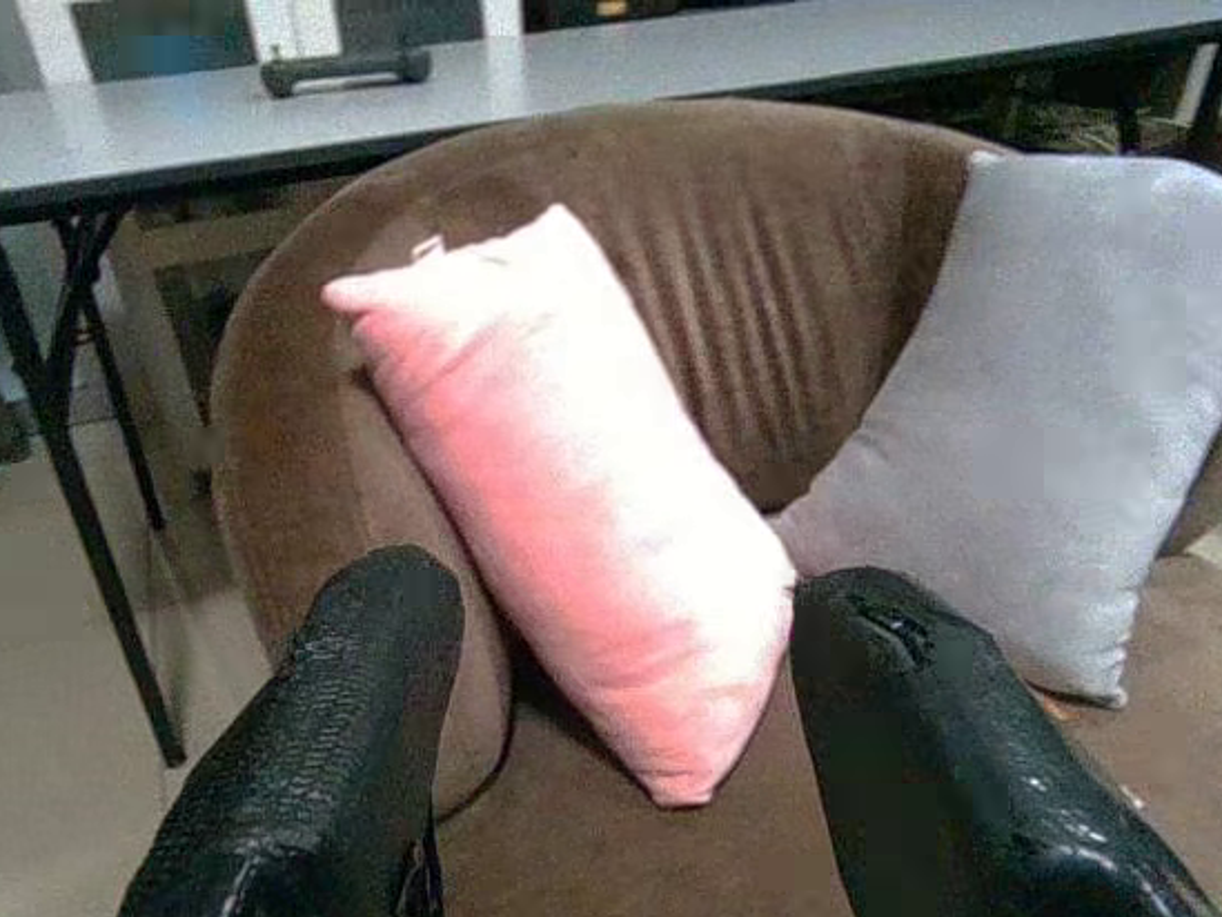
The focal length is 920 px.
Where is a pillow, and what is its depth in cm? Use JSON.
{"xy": [613, 535], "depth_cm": 60.6}
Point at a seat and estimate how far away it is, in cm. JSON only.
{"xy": [771, 234], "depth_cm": 87.1}
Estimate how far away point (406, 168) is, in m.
0.801
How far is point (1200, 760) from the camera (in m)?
0.630
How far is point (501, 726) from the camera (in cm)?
66.3
